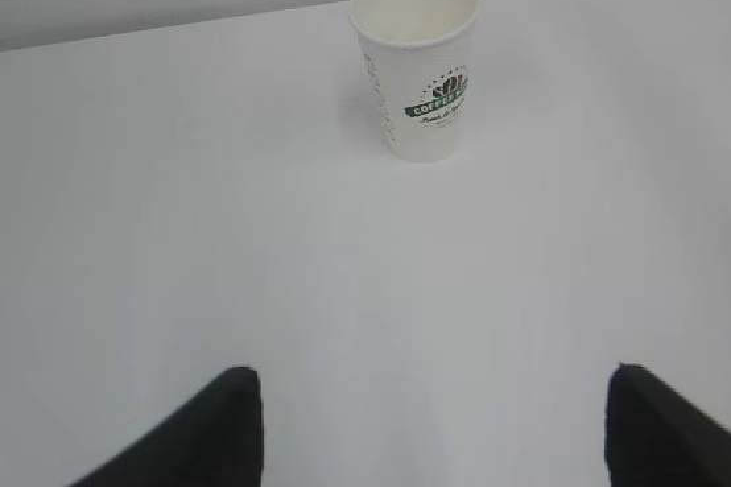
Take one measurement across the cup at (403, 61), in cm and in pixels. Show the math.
True size ≈ 7.3 cm
Edge pixels: (362, 58), (470, 68)
Apparent size = √((470 − 362)² + (68 − 58)²) = 108 px
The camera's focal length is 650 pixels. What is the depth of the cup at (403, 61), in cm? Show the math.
Distance = focal length × true size ÷ apparent size = 650 × 7.3 ÷ 108 = 43.9 cm
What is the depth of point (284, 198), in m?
0.482
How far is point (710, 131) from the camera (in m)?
0.500
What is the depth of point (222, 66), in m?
0.583
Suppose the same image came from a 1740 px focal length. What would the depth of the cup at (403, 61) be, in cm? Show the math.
Distance = focal length × true size ÷ apparent size = 1740 × 7.3 ÷ 108 = 117.6 cm
